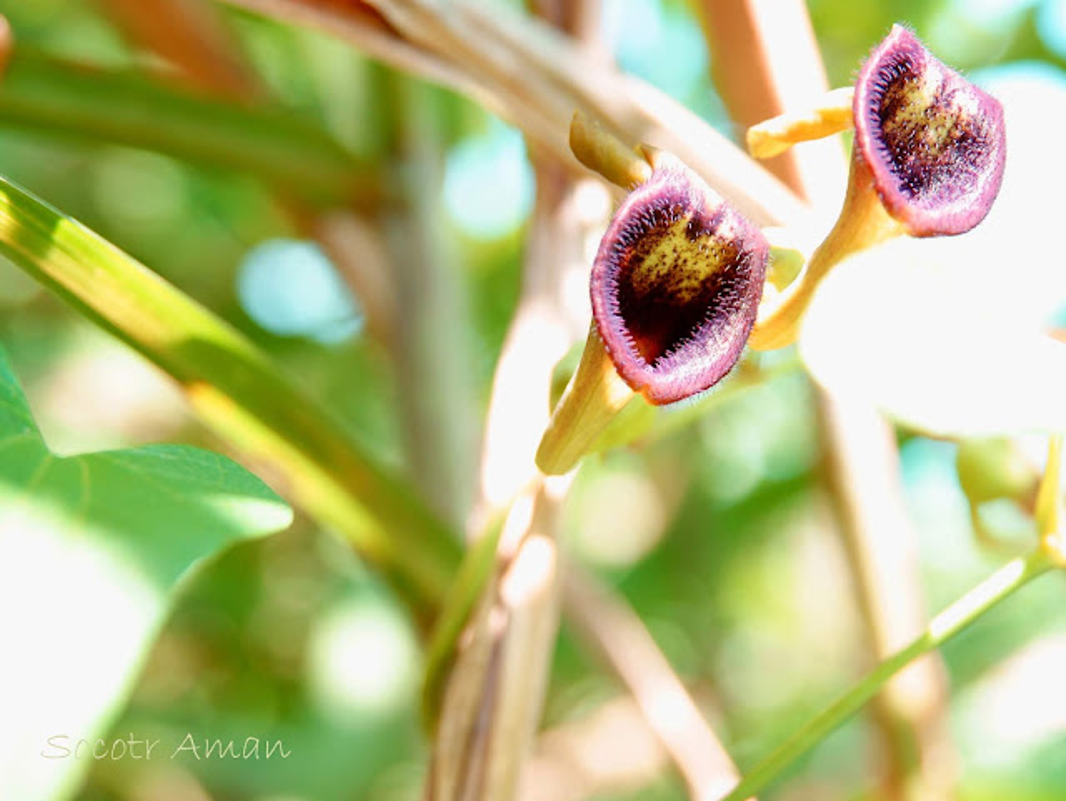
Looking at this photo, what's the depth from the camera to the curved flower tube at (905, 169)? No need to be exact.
The camera is 0.12 metres from the curved flower tube at (905, 169).
